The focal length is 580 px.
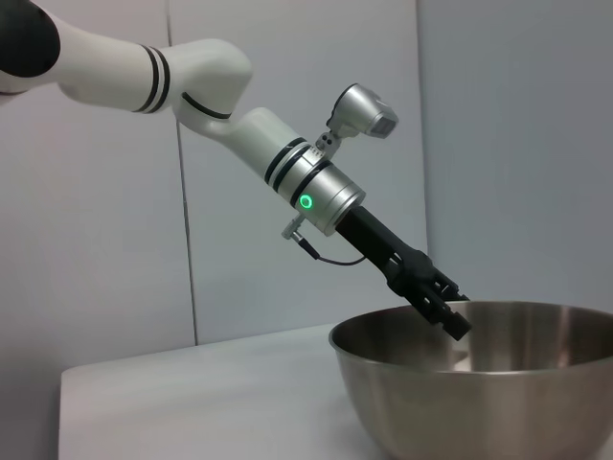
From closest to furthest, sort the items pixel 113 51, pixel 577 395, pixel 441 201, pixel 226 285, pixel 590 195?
1. pixel 577 395
2. pixel 113 51
3. pixel 590 195
4. pixel 226 285
5. pixel 441 201

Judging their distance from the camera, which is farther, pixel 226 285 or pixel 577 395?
pixel 226 285

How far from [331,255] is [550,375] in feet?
1.934

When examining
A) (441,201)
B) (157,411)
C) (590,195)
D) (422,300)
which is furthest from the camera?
(441,201)

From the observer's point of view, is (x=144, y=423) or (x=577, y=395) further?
(x=144, y=423)

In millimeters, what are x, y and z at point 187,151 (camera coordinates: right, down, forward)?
(-177, -112, 818)

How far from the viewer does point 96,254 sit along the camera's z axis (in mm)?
775

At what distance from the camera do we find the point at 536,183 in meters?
0.772

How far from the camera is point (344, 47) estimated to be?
916mm

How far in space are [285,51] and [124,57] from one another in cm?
45.7

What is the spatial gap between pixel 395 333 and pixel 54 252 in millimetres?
467

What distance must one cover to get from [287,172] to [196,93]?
106mm

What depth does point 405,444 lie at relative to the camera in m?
0.388

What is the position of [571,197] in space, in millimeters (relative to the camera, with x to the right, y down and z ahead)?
(320, -41, 725)

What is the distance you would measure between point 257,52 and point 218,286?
0.348 metres

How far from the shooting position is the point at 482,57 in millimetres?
843

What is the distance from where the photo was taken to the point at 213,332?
0.849 meters

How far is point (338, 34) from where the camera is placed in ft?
2.987

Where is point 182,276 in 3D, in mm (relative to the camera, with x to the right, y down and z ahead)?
(-186, 64, 826)

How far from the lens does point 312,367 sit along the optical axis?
2.272ft

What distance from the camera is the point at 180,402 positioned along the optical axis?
1.953 ft

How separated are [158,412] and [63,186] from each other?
0.342 meters

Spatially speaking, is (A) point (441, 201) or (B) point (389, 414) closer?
(B) point (389, 414)
